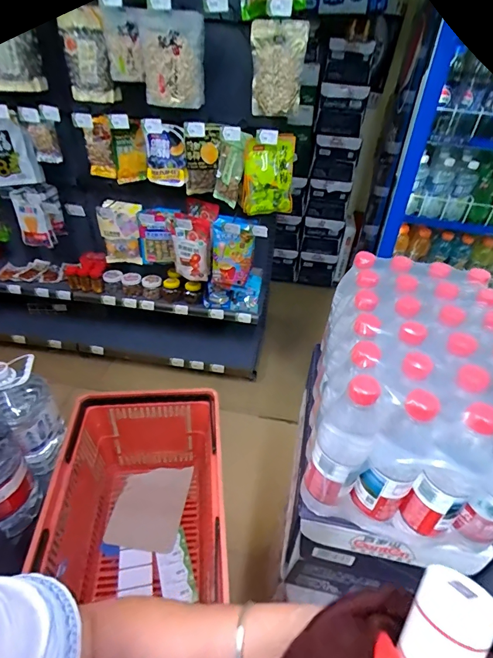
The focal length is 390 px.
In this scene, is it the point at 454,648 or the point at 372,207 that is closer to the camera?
the point at 454,648

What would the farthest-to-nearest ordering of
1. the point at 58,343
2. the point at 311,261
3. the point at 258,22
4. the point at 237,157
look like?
the point at 311,261, the point at 58,343, the point at 237,157, the point at 258,22

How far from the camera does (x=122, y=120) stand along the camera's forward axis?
128.3 centimetres

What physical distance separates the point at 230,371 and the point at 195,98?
121.7 centimetres

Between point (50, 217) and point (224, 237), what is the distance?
31.88 inches

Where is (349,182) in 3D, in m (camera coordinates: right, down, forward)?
(0.622, -0.883, 2.343)

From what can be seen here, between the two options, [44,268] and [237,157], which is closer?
[237,157]

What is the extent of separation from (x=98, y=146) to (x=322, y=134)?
1316 mm

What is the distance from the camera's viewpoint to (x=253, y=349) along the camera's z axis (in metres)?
2.087

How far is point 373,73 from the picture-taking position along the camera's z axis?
230.6 centimetres

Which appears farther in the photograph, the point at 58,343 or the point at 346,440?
the point at 58,343

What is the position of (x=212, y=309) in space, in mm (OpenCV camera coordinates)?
(-162, -93, 1846)

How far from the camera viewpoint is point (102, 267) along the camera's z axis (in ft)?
6.153

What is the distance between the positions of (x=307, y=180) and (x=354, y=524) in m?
2.152

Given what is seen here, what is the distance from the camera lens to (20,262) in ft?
6.850

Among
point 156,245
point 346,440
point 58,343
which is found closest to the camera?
point 346,440

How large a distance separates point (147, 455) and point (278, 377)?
1056mm

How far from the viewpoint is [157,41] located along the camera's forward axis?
4.074 feet

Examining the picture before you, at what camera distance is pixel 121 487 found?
1.017 metres

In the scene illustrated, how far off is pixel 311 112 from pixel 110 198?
1.254 meters

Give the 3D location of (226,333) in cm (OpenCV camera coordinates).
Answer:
(-10.5, 2.3, 201.5)

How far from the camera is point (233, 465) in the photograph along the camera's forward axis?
1845 millimetres

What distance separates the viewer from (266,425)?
188.6cm
